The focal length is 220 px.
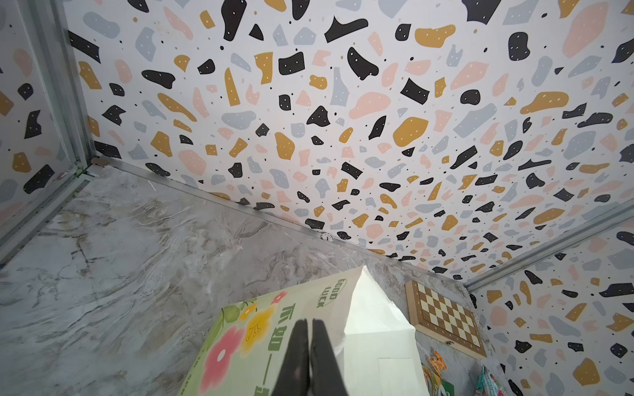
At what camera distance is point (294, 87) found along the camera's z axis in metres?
0.384

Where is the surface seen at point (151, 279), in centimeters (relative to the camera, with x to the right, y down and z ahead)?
(-27.4, 10.9, 37.5)

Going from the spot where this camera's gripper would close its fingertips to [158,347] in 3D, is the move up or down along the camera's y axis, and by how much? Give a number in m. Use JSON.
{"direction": "down", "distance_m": 0.141}

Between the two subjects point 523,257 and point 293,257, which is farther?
point 523,257

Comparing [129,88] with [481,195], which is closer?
[129,88]

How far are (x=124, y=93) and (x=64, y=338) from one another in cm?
36.1

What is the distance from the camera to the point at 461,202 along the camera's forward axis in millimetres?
575

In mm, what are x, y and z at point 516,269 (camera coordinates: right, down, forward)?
(669, 182, 731)

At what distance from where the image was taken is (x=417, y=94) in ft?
1.295

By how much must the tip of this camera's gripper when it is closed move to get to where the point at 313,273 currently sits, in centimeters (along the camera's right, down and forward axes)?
(0.1, 9.3, 44.2)

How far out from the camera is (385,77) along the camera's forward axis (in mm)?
375

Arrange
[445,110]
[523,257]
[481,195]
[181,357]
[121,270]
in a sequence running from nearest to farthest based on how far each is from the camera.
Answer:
1. [181,357]
2. [121,270]
3. [445,110]
4. [481,195]
5. [523,257]

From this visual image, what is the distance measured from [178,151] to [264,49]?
27.1 centimetres

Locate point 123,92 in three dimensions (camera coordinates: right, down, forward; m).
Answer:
(-0.330, -0.190, 0.387)

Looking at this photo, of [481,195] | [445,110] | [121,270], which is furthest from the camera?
[481,195]

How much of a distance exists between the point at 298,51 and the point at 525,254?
2.875ft

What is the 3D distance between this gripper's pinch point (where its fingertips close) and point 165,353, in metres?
0.355

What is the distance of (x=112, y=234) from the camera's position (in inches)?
15.24

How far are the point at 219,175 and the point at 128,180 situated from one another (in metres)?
0.171

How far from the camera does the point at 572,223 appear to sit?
0.618 m

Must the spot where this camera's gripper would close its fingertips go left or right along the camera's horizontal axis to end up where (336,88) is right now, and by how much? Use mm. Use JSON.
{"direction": "right", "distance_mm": 41}

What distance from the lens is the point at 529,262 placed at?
0.707 m

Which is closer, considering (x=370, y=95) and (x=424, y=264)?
(x=370, y=95)

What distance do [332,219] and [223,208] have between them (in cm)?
28.5

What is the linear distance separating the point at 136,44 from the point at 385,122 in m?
0.426

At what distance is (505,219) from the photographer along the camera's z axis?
2.014 feet

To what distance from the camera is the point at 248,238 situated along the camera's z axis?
0.506 meters
